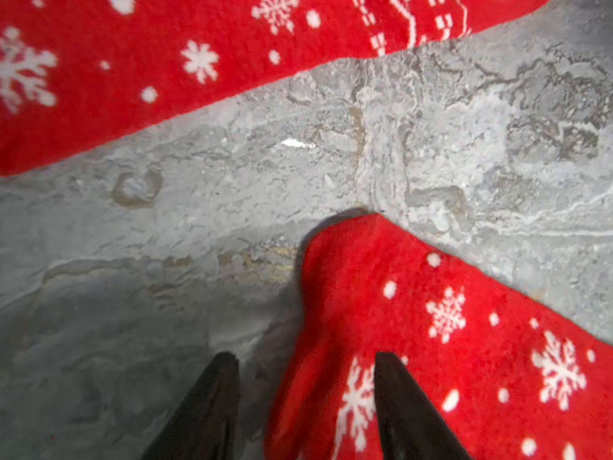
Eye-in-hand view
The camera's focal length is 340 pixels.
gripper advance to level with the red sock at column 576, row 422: 1.2 cm.
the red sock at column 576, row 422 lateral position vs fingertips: 9.8 cm to the right.
